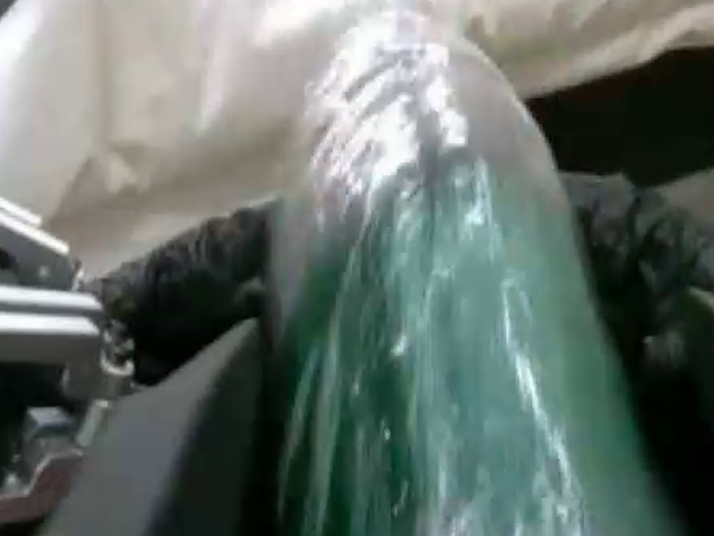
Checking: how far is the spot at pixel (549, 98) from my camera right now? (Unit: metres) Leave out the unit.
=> 0.666
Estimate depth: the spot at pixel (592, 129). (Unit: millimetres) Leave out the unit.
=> 711
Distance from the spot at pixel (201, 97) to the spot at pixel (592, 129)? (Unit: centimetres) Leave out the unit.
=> 37.4
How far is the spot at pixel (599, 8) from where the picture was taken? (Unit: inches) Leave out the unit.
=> 23.7
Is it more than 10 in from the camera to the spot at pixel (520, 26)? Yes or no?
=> Yes.
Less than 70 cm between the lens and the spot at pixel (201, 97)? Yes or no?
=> Yes.
